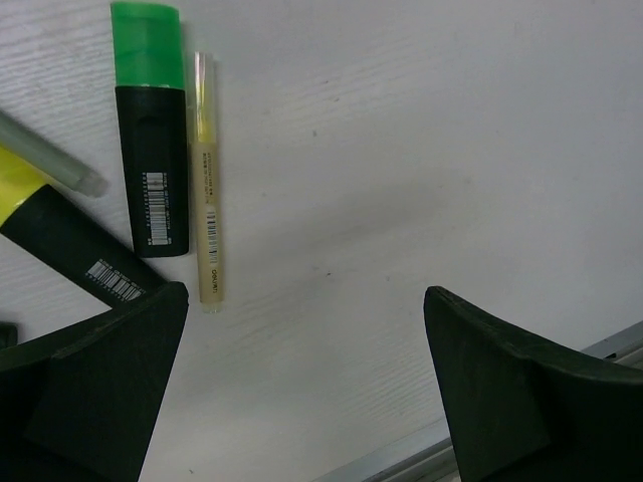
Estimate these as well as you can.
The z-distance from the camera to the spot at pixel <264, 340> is 20.9 centimeters.
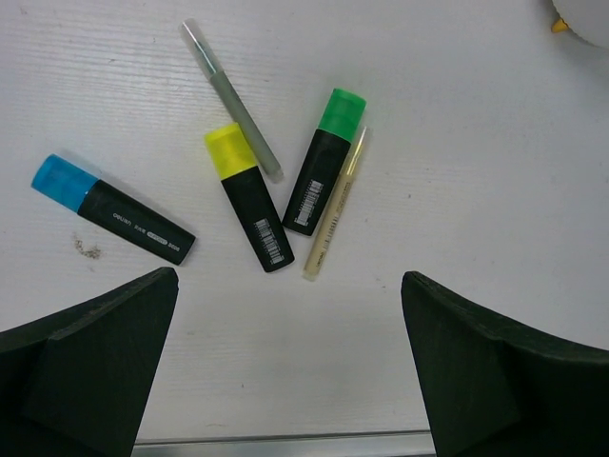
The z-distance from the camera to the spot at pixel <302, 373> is 28.7 centimeters.
